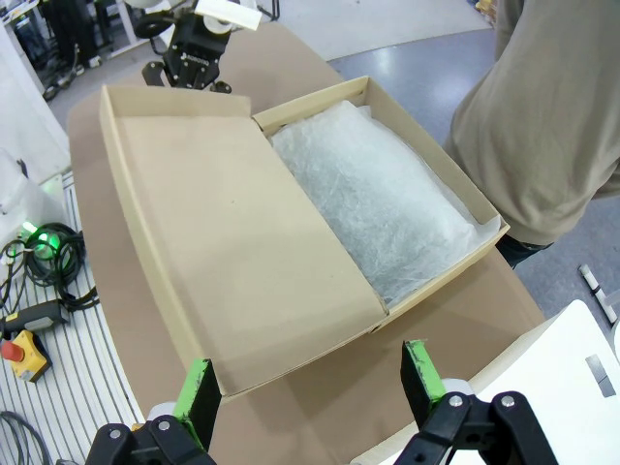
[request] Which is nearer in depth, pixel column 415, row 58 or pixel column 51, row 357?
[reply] pixel column 51, row 357
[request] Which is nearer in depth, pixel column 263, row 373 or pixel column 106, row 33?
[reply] pixel column 263, row 373
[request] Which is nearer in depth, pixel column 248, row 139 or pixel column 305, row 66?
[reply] pixel column 248, row 139
